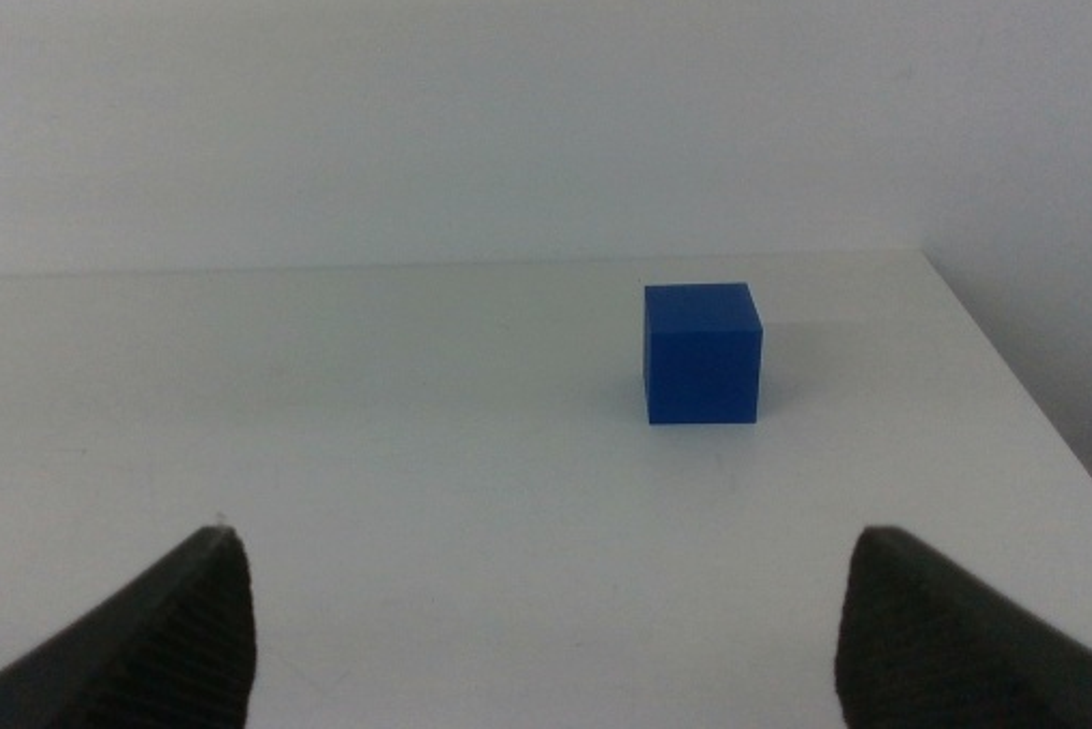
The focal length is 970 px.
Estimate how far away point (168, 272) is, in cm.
66.6
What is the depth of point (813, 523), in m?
0.389
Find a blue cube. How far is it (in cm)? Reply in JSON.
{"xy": [701, 323], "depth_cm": 43.5}
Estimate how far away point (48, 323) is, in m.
0.607
